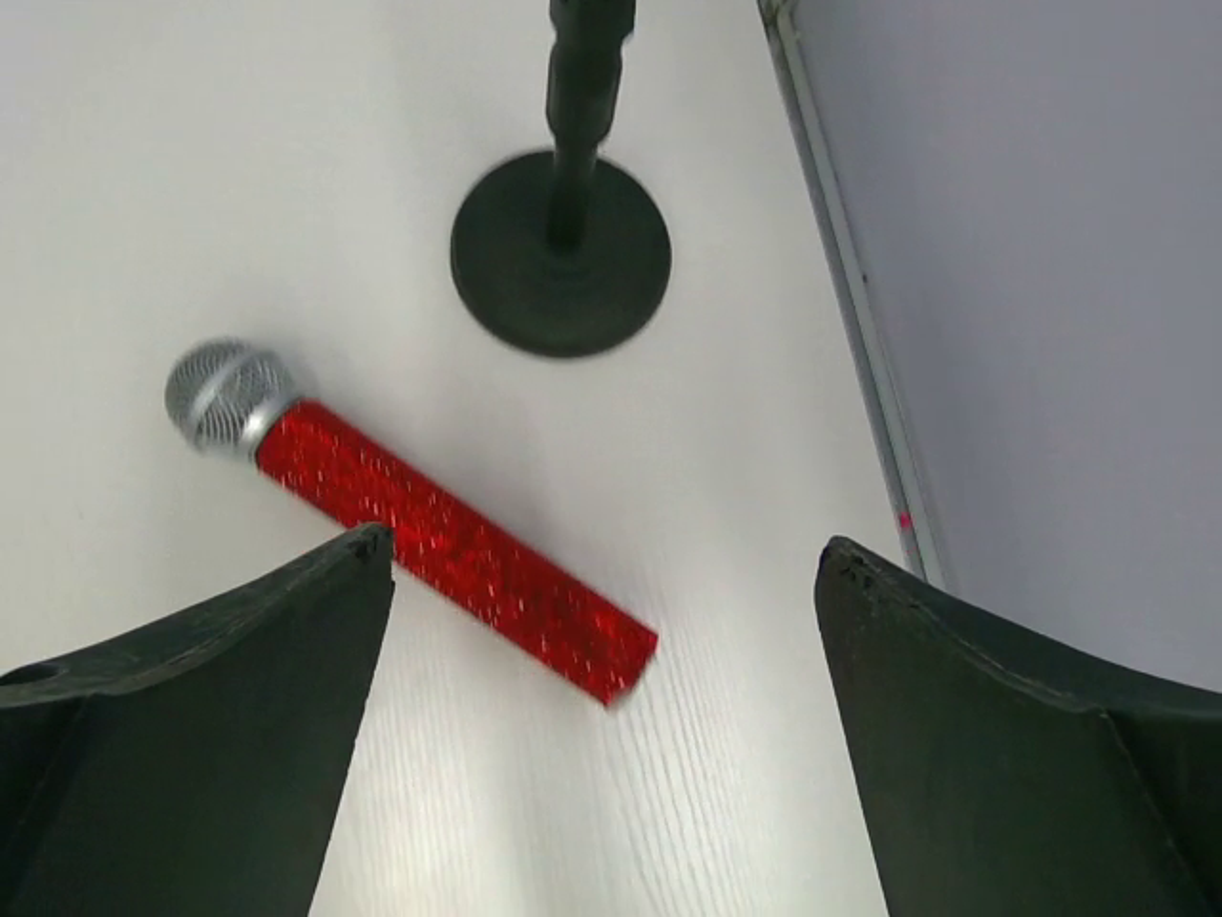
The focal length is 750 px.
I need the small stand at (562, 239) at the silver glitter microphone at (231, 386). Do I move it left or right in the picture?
left
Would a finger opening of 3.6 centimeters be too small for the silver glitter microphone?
Yes.
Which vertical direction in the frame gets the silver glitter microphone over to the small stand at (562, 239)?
up
